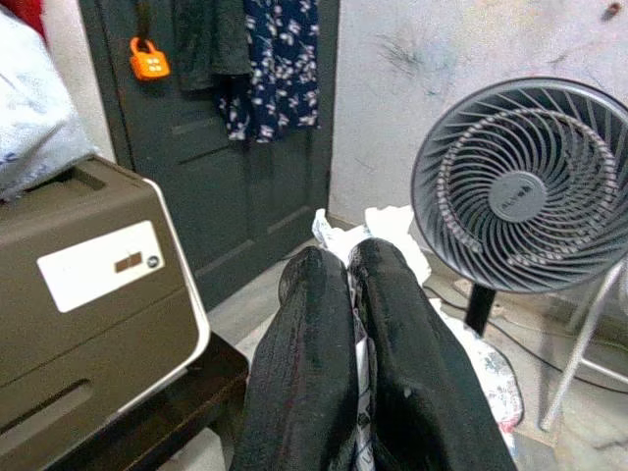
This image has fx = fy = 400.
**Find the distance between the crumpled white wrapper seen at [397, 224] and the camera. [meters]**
0.110 m

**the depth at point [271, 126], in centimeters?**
98.4 cm

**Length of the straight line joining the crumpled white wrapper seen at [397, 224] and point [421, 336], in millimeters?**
49 mm

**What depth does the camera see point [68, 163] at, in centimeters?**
42.1 cm

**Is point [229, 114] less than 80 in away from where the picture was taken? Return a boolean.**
true

